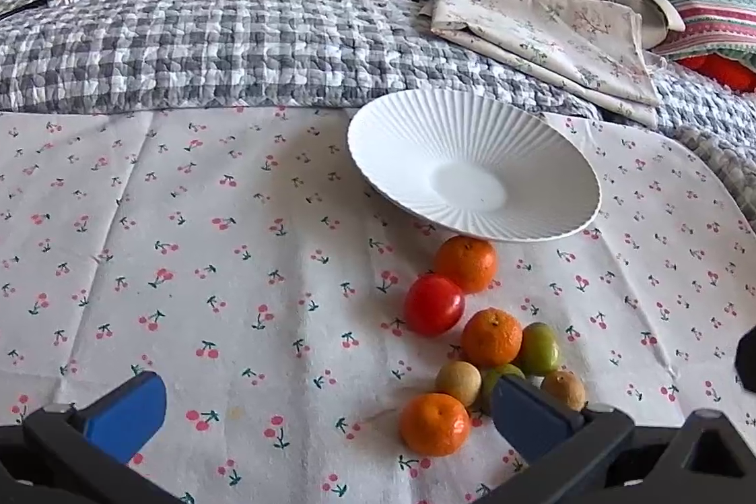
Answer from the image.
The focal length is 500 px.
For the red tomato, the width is 36 mm.
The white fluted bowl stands 34 mm high.
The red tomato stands 24 mm high.
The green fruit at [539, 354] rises 21 mm from the table.
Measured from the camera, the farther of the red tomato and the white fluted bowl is the white fluted bowl.
